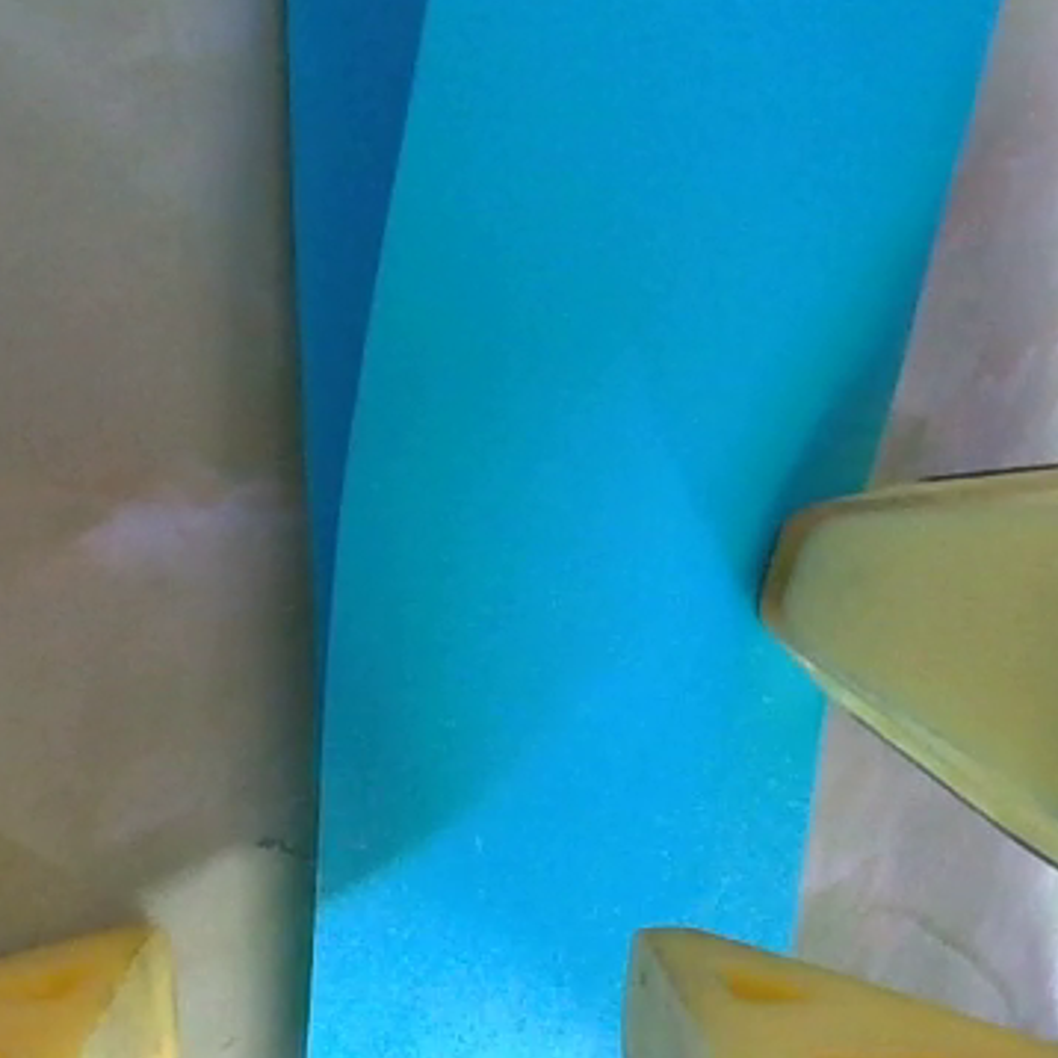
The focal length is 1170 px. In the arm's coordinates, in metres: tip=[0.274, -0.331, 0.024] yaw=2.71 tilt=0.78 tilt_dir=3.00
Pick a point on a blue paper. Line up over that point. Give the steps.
Blue paper: pixel (701, 54)
Spot straight below the gripper: (319, 860)
Error right in the picture ≈ 0.043 m
Error up in the picture ≈ 0.069 m
Picture right, in the arm's axes = (cos(yaw), sin(yaw)) = (cos(2.71), sin(2.71)) = (-0.908, 0.418)
Picture up, in the arm's axes = (-sin(yaw), cos(yaw)) = (-0.418, -0.908)
Move = error right * picture right + error up * picture up = 0.043 * (-0.908, 0.418) + 0.069 * (-0.418, -0.908) = (-0.068, -0.045) m
Goal = tip + move = (0.274, -0.331) + (-0.068, -0.045) = (0.206, -0.376) m
Length of the move = sqrt((-0.068)^2 + (-0.045)^2) = 0.082 m
Lined up to begin with (within 0.02 m)? 0.082 >= 0.02, so no
